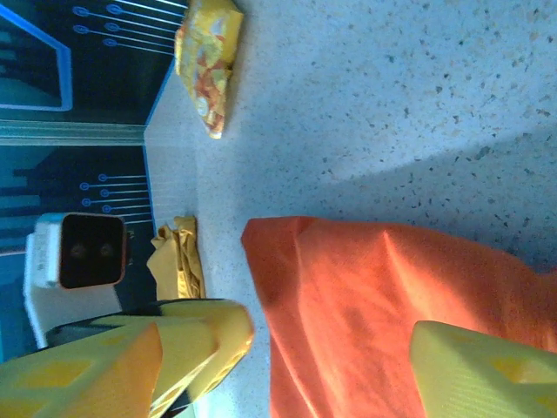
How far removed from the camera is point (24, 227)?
27.22 inches

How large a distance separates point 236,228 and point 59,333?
0.23 metres

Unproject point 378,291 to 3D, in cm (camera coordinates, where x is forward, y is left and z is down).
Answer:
(16.0, -4.6, 3.7)

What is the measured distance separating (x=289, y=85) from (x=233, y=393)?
0.38 m

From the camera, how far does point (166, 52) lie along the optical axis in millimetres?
554

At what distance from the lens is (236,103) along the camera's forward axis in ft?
1.16

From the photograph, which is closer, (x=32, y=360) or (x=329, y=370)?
(x=32, y=360)

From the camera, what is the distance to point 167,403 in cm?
14.6

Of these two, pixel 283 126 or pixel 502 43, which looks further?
pixel 283 126

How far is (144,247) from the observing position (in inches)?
31.41

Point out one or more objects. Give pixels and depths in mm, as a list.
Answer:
- yellow snack packet [207,65]: 346 mm

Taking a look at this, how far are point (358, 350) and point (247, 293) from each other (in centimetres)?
21.0

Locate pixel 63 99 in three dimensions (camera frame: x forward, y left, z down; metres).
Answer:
(0.649, 0.417, -0.217)

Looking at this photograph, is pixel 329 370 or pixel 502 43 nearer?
pixel 502 43

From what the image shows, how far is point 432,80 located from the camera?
0.17 meters

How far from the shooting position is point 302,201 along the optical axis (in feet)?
0.88

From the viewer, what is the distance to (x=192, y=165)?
0.49 m

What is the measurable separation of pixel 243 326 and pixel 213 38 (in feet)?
0.92
